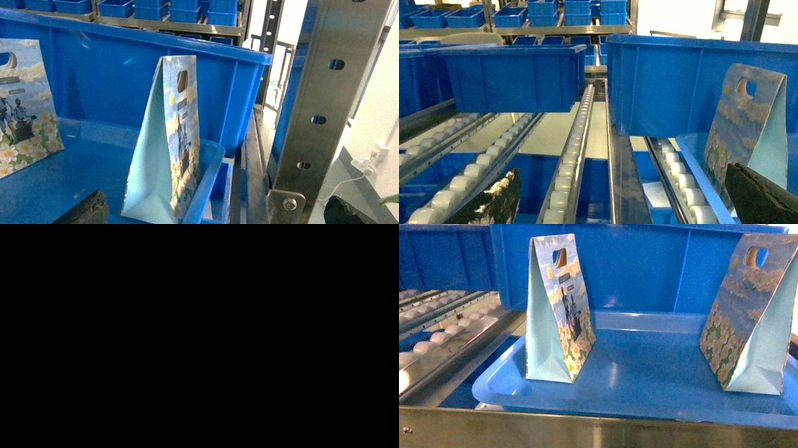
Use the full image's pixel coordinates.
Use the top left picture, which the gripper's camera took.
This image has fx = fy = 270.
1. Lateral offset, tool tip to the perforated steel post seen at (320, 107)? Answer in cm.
right 9.9 cm
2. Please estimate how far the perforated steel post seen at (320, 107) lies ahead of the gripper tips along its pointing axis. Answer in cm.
14.1 cm
